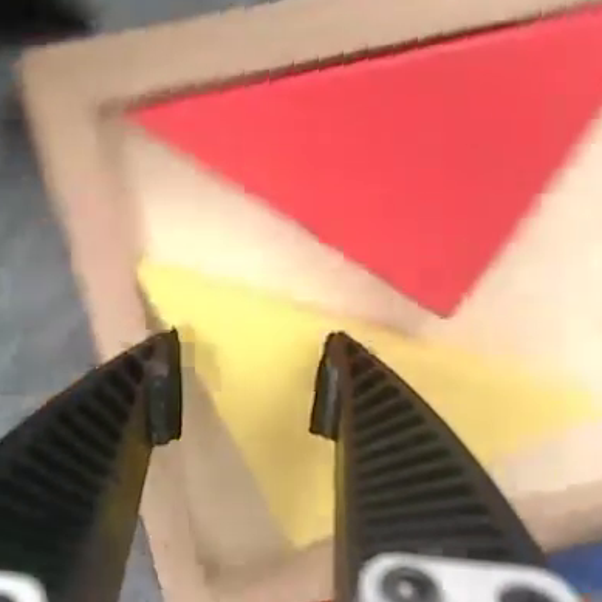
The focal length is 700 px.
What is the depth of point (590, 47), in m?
0.120
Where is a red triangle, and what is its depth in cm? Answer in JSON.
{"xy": [421, 166], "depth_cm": 12.4}
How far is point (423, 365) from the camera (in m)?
0.138
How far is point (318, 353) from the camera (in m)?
0.136
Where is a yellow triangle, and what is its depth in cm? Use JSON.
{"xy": [452, 398], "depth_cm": 14.1}
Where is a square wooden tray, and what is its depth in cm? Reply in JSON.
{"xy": [73, 181], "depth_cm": 11.9}
